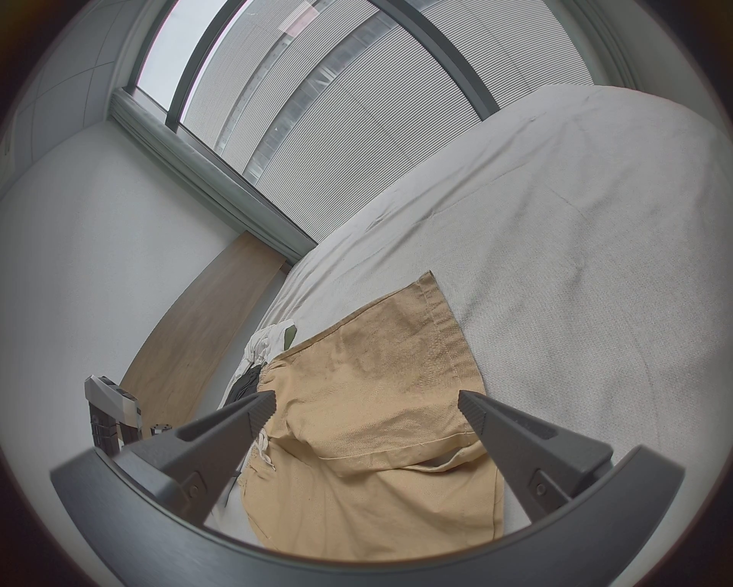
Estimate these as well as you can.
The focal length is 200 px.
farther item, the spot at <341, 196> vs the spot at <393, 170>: The spot at <341, 196>
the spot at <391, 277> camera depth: 14.7 in
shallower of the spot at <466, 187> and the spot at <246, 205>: The spot at <466, 187>
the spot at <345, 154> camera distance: 39.8 in
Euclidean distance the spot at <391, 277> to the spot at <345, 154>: 40.3 in
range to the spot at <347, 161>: 40.8 in
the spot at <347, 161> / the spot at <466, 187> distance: 36.3 in
